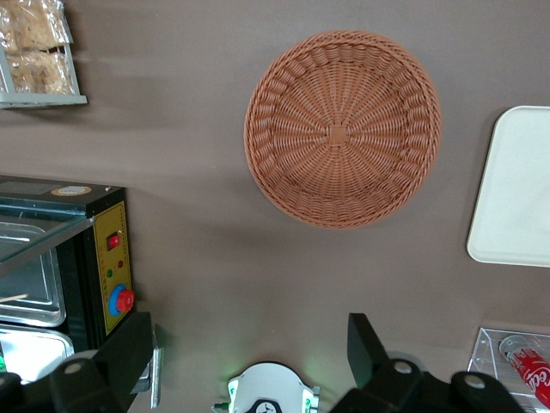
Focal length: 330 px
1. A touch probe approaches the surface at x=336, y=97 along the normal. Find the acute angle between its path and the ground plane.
86 deg
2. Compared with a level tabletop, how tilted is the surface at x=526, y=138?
0 deg
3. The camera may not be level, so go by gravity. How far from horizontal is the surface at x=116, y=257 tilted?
88 deg
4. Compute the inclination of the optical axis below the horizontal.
71 deg
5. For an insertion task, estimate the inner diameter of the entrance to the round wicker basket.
275 mm
